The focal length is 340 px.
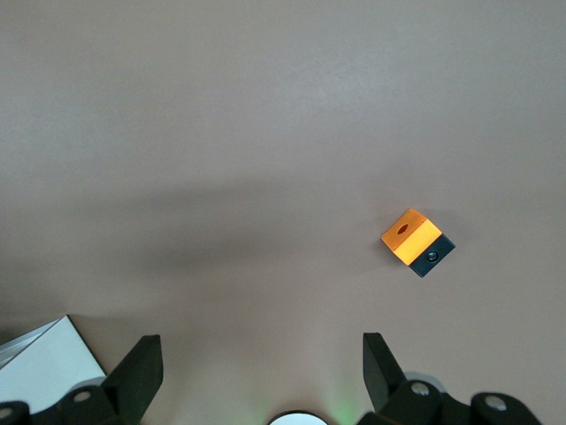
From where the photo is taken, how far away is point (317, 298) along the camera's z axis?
24.10 inches

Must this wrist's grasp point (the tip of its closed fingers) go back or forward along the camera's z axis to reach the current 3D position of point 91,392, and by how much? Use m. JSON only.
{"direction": "back", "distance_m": 0.058}

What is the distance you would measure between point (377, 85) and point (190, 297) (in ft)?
1.553

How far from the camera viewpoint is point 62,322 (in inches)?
23.71

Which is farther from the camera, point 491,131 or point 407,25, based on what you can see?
point 491,131

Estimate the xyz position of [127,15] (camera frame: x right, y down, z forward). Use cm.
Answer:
(-23.2, -29.3, 50.0)

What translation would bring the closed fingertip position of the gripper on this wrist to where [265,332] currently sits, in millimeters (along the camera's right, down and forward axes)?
(-25, 158, 466)

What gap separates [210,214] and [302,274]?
19.0 centimetres

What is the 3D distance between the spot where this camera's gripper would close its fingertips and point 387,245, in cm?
42.1

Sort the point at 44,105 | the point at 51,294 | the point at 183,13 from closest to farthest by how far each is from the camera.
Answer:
the point at 183,13 → the point at 44,105 → the point at 51,294

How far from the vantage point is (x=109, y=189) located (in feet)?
1.853

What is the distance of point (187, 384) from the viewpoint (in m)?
0.659

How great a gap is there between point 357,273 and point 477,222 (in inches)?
8.59

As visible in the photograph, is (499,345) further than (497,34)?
Yes

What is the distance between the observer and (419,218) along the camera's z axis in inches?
20.47

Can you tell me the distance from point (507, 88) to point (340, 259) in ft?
1.224

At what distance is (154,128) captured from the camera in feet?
1.773

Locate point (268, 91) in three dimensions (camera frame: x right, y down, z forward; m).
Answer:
(-0.026, -0.188, 0.526)

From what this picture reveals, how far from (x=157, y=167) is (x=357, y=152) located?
32.4 centimetres

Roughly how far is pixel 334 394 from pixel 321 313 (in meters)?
0.179

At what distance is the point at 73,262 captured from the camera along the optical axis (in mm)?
596

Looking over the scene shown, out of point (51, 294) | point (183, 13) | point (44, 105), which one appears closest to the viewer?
point (183, 13)

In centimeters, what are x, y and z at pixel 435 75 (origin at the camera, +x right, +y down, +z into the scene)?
(22.9, -21.1, 51.8)

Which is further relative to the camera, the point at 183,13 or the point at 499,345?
the point at 499,345

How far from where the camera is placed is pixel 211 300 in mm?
614

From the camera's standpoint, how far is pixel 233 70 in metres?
0.518

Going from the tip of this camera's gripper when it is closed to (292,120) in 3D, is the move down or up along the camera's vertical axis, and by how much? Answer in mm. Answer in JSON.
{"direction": "up", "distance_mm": 205}
